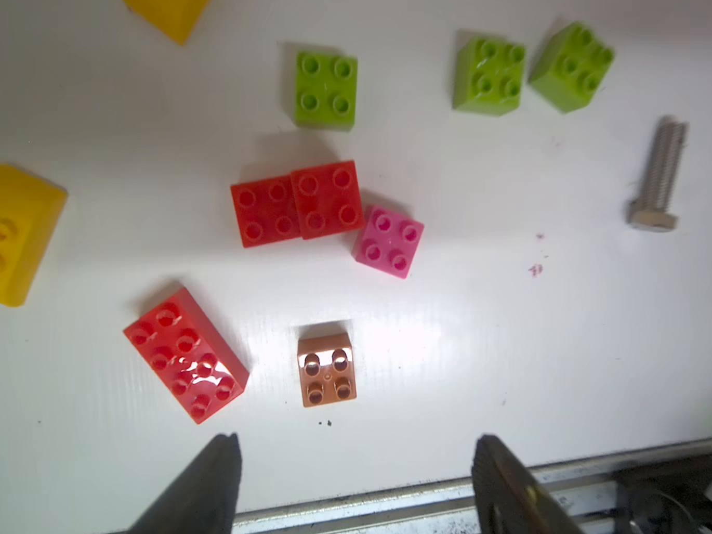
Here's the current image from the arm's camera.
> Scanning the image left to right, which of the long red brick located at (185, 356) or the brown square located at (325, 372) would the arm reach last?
the brown square
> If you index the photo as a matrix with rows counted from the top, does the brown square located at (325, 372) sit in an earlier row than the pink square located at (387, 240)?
no
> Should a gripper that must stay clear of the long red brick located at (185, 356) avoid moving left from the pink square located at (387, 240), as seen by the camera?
yes
